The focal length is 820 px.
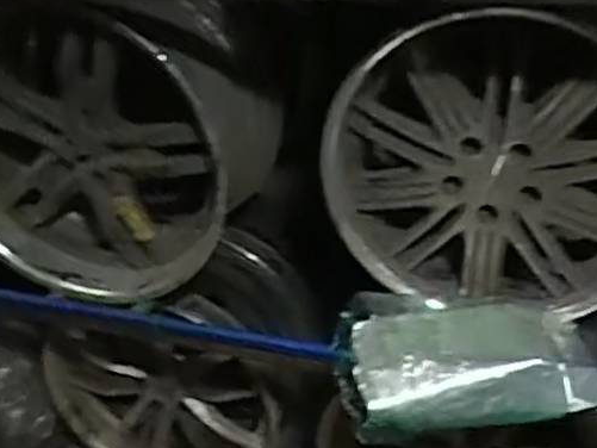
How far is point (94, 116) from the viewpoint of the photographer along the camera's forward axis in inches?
53.07

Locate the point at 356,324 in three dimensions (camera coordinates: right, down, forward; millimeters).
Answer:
(87, 151, 1222)

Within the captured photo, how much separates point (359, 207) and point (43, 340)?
0.945 meters

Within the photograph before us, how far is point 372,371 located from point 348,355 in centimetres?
5.6

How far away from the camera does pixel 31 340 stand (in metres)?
1.890

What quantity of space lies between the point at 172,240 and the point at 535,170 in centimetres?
62.1

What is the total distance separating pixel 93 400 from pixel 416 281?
2.873 ft

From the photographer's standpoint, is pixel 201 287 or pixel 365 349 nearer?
pixel 365 349

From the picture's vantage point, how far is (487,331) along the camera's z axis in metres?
1.200

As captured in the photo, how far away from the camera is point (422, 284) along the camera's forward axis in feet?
4.556

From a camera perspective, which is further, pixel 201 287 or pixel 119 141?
pixel 201 287

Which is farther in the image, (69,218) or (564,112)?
(69,218)

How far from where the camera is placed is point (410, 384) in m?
1.144

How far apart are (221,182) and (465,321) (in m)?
0.424

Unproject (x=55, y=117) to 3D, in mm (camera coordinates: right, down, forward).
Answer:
(-410, -180, 1372)

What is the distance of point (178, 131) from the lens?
129.6 cm

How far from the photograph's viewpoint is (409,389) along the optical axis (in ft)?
3.757

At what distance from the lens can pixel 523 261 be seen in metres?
1.324

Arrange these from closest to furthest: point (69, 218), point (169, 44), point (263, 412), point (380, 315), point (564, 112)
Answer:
point (564, 112)
point (380, 315)
point (169, 44)
point (69, 218)
point (263, 412)

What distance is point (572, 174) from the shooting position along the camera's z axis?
1.182m

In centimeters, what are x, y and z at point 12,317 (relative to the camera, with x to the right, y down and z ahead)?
(-64.8, 21.2, 182.6)

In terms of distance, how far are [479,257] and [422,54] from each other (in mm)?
353

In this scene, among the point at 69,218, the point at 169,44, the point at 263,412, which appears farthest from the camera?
the point at 263,412
